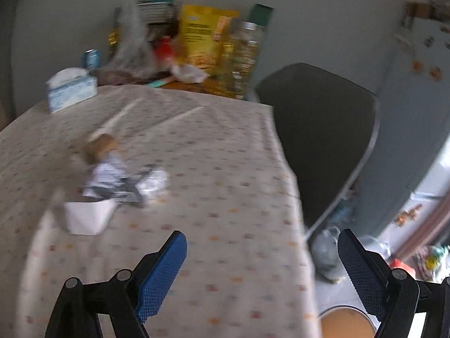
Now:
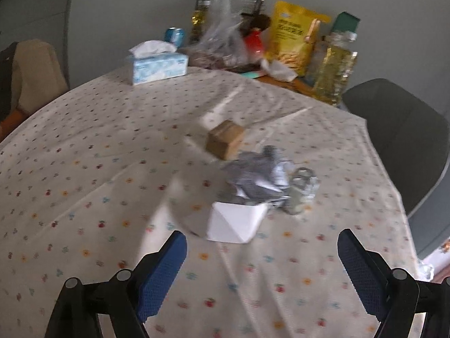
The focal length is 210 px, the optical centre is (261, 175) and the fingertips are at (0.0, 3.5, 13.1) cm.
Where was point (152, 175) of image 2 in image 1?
[48, 189]
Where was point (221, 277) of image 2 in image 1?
[76, 262]
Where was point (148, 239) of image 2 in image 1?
[37, 236]
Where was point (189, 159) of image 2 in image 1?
[70, 172]
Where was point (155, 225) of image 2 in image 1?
[43, 226]
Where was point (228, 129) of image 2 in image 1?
[100, 141]
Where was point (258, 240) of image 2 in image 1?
[108, 232]
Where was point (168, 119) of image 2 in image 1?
[69, 140]
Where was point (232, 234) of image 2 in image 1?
[84, 228]
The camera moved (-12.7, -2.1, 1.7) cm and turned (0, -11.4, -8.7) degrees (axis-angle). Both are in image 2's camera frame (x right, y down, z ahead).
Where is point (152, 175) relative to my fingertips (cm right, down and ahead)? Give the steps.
Same point in image 1: (48, 189)
Lens distortion: too large to triangulate
Estimated depth ≈ 20.0 cm
Right of the camera ≈ -11.4 cm
Down from the camera ≈ 0.0 cm
From the fingertips = (right, down, depth) − fingertips = (-11.4, 0.0, 20.0) − (0.0, 3.5, 13.1) = (-11.4, -3.5, 6.9) cm
Between the fingers? no
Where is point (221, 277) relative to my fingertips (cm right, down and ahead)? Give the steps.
Same point in image 1: (76, 262)
Lens distortion: too large to triangulate
Estimated depth ≈ 14.6 cm
Right of the camera ≈ -3.1 cm
Down from the camera ≈ 7.8 cm
From the fingertips = (right, down, depth) − fingertips = (-3.1, 7.8, 14.6) − (0.0, 3.5, 13.1) = (-3.1, 4.3, 1.5) cm
Between the fingers? no
